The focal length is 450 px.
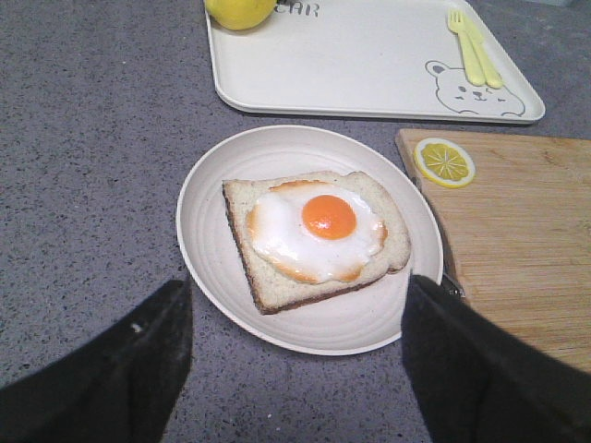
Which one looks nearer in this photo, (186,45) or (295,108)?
(295,108)

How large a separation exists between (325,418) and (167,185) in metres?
0.201

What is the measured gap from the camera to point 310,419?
0.272 m

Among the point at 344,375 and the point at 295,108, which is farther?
the point at 295,108

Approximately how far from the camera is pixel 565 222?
41.0 centimetres

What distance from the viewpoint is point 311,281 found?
306 millimetres

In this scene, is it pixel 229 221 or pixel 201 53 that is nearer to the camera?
pixel 229 221

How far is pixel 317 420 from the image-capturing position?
0.273 meters

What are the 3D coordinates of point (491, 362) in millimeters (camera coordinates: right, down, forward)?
(32, 27, 75)

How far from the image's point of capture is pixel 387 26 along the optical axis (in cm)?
58.2

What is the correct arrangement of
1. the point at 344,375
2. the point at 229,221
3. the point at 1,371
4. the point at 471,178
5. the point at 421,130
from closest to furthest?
1. the point at 1,371
2. the point at 344,375
3. the point at 229,221
4. the point at 471,178
5. the point at 421,130

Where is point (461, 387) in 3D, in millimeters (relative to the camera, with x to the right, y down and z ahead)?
(30, 34, 84)

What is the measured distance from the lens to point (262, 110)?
0.420 m

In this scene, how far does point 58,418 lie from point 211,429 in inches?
8.69

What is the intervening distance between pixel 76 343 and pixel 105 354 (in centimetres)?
22.4

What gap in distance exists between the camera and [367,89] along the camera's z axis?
490mm

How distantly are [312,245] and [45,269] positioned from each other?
0.174 meters

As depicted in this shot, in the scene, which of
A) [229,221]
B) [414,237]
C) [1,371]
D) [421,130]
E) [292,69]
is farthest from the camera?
[292,69]

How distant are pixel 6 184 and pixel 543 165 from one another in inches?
18.47

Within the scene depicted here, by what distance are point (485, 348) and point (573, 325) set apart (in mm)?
324

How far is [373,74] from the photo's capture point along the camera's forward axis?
1.675ft

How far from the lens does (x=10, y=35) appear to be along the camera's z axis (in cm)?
41.8

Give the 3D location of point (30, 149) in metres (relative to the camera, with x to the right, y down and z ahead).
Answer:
(-0.201, -0.039, 0.345)
